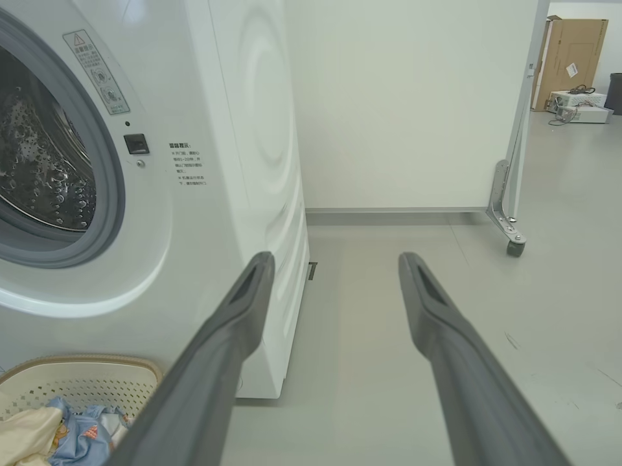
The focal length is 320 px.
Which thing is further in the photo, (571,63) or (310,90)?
(571,63)

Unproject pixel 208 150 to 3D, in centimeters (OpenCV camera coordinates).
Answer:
(-10.1, -8.2, 32.5)

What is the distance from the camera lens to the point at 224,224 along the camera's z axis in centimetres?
36.2

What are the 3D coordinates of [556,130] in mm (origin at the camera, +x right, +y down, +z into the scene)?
(1578, -666, 1997)

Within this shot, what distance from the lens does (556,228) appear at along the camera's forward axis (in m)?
0.97

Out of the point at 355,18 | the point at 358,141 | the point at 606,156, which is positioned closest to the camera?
the point at 355,18

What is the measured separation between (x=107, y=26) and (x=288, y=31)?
2.051 ft

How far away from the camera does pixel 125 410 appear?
52.3cm

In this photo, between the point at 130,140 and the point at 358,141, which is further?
the point at 358,141

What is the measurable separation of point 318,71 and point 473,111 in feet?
1.38

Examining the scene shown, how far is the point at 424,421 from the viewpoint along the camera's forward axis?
0.49 meters

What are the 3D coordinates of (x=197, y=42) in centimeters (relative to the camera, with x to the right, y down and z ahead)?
(-9.8, -16.5, 28.8)

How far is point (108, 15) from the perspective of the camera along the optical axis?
275 millimetres

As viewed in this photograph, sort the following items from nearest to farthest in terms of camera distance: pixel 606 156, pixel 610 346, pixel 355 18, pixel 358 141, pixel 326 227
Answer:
pixel 610 346, pixel 355 18, pixel 358 141, pixel 326 227, pixel 606 156

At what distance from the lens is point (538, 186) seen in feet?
4.12

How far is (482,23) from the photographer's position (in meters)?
0.75

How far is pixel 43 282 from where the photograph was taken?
45.6cm

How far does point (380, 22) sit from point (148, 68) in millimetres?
670

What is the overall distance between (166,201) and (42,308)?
291mm

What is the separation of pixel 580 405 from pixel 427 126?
713mm

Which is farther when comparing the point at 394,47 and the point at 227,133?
the point at 394,47

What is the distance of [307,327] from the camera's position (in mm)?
694

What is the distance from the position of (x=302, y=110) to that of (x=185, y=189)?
0.62 m
